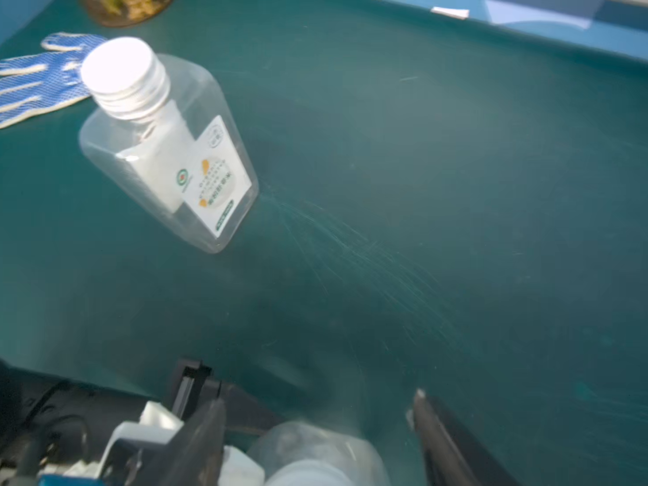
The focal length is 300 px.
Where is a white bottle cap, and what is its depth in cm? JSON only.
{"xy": [124, 74], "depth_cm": 17.1}
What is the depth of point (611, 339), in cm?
25.1
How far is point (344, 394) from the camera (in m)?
0.248
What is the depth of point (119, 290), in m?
0.294
